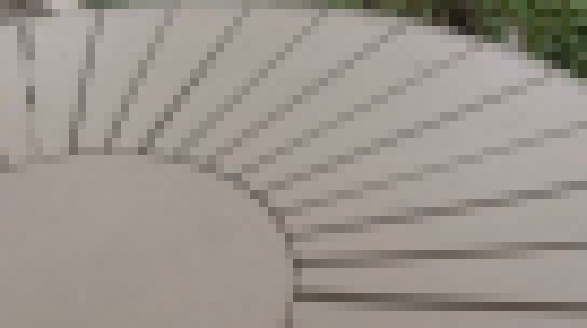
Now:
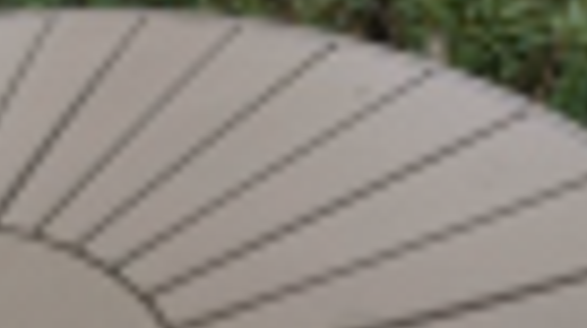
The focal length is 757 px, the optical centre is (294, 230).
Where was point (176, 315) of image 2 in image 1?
[280, 205]
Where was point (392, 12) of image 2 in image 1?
[471, 4]
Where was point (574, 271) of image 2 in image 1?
[571, 185]
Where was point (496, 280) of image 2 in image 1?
[510, 188]
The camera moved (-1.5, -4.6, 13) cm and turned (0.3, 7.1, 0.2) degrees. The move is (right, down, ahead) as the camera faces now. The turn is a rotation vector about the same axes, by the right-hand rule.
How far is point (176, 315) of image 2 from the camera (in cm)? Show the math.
In image 1: (280, 205)
Lens distortion: small
Corrected for the turn = (280, 205) rotated by (-0.3, -7.1, -0.2) degrees = (185, 209)
Parallax in y = 209 - 315 = -106 px
Pixels from centre = 209 - 230 = -21 px
Depth = (focal length × move down - pixels from centre × move ahead) / parallax = (757 × (-4.6) - (-21) × 13) / (-106) = (-3482.2 - (-273)) / (-106) = -3209.2 / (-106) = 30.3 cm
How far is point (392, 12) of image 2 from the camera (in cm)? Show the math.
In image 1: (471, 4)
Lens distortion: too large to triangulate
Estimated depth ≈ 183.9 cm
